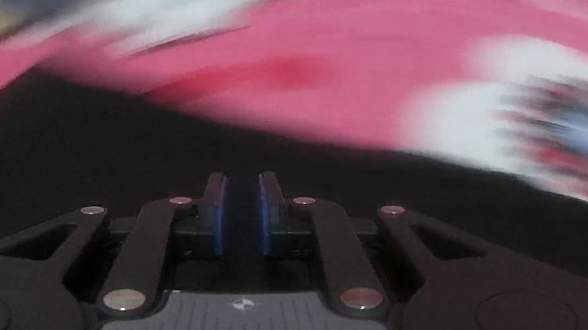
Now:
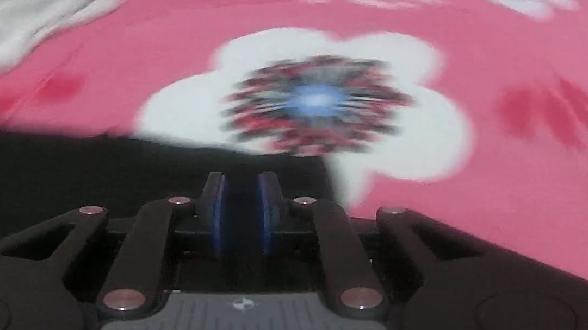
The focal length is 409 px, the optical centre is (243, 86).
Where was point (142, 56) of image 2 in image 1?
[389, 45]
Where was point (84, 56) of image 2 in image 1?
[311, 33]
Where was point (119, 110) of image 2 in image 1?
[381, 112]
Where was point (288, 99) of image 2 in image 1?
[566, 128]
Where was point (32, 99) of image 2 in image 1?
[253, 77]
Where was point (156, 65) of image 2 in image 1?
[411, 60]
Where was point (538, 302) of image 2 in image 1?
on the gripper
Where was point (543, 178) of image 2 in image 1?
out of view
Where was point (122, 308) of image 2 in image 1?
on the gripper
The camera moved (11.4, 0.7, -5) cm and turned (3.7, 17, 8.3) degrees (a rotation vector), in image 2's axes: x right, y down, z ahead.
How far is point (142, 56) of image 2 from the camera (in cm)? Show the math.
In image 1: (389, 45)
Lens distortion: too large to triangulate
Depth by eye ≈ 38.4 cm
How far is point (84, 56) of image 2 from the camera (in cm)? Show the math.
In image 1: (311, 33)
Lens distortion: too large to triangulate
Depth by eye ≈ 39.9 cm
